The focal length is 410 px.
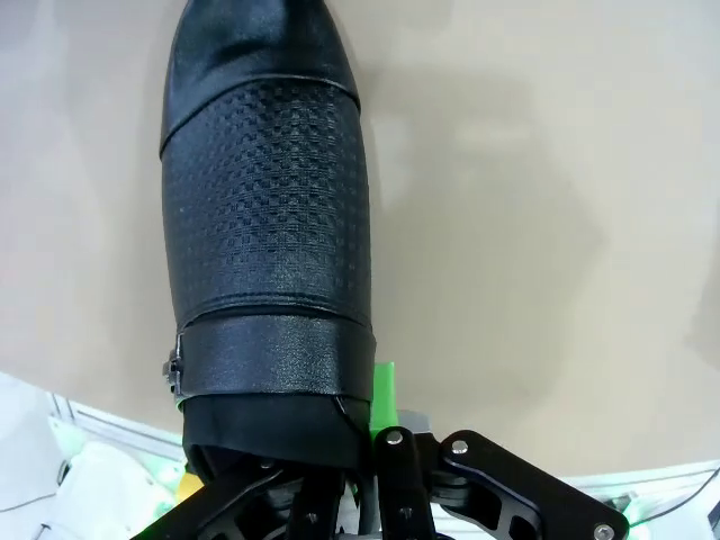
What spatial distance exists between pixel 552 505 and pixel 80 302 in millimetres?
258

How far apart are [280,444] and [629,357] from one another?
0.648ft

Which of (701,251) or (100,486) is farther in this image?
(100,486)

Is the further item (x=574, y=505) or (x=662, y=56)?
(x=662, y=56)

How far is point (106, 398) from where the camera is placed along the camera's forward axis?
23.7 centimetres

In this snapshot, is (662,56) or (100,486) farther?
(100,486)

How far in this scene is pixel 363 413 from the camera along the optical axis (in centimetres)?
11.2

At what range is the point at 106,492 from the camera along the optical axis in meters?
0.381

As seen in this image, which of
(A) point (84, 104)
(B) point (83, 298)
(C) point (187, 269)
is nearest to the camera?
(C) point (187, 269)

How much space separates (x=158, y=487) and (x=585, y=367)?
0.511 meters

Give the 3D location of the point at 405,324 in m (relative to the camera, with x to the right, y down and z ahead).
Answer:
(0.021, 0.023, 0.196)

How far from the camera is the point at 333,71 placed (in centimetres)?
13.0

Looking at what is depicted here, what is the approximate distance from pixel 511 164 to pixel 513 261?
0.146ft

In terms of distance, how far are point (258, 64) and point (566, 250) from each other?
0.505ft

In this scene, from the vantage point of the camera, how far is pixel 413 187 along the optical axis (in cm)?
17.2

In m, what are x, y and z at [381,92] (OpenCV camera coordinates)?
(0.008, -0.076, 0.158)

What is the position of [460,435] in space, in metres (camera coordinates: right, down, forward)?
(0.027, 0.044, 0.104)

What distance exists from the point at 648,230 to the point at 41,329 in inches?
14.85

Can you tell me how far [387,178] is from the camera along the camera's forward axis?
0.562 ft

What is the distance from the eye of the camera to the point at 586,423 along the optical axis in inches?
8.37

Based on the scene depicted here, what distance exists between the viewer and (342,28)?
0.149 metres

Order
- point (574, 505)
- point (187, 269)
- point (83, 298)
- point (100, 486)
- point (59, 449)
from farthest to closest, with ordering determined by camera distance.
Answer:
1. point (59, 449)
2. point (100, 486)
3. point (83, 298)
4. point (187, 269)
5. point (574, 505)

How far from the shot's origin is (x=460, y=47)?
5.82 inches
